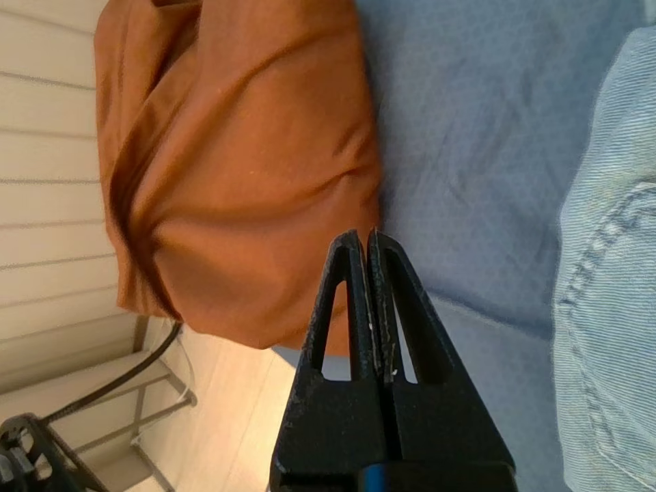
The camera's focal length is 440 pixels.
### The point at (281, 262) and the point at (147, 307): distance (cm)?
14.2 centimetres

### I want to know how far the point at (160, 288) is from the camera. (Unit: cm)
36.2 centimetres

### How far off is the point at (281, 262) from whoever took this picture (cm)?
30.1 centimetres

